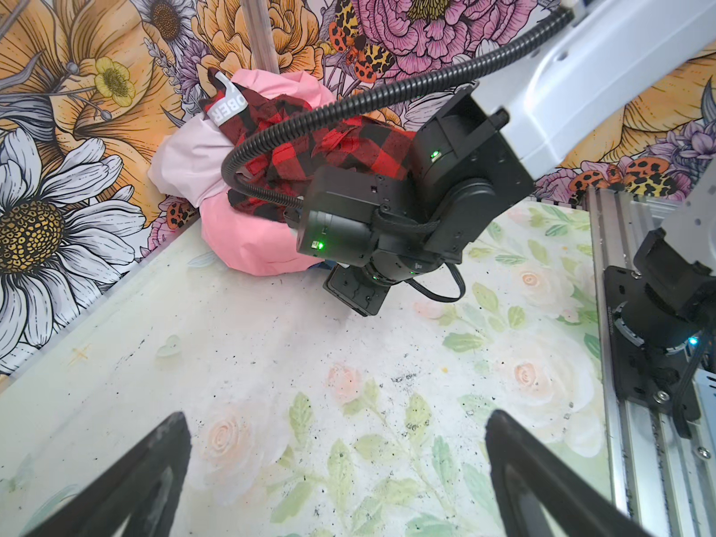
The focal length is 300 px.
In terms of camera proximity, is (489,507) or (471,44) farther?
(471,44)

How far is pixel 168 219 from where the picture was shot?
1.936ft

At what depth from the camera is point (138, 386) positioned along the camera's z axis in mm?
388

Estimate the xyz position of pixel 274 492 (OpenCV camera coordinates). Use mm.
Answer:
(-88, 217, 314)

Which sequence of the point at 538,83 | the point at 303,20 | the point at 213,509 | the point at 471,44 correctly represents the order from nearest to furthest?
the point at 538,83 < the point at 213,509 < the point at 471,44 < the point at 303,20

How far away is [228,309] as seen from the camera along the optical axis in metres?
0.461

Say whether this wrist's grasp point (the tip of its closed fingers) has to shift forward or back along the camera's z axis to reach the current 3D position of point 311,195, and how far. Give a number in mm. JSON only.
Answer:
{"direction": "forward", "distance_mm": 125}

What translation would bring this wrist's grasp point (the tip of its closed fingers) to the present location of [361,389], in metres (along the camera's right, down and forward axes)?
(0.010, 0.091, 0.284)

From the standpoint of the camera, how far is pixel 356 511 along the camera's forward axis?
0.304 metres

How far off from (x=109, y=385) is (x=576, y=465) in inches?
22.06

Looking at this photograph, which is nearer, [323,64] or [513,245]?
[513,245]

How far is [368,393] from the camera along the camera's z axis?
37.6cm

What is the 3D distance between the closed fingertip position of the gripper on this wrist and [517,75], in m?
0.204

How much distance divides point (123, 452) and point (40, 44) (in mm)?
496

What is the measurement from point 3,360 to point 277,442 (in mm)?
436

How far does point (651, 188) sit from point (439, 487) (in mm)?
631

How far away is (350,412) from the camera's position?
0.362 meters

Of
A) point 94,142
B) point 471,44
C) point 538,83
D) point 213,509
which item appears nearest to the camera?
point 538,83

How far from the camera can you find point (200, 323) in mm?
447

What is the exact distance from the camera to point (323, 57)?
0.657 meters

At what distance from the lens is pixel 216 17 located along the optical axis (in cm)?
57.3

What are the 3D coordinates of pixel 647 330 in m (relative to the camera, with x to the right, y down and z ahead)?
(0.343, 0.068, 0.383)

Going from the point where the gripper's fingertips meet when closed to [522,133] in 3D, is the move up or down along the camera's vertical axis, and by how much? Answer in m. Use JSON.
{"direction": "up", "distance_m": 0.122}

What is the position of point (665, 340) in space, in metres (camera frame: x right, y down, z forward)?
(0.357, 0.078, 0.377)

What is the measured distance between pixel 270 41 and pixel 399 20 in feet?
1.018

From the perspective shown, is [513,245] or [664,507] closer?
[664,507]

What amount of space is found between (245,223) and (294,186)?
0.089 metres
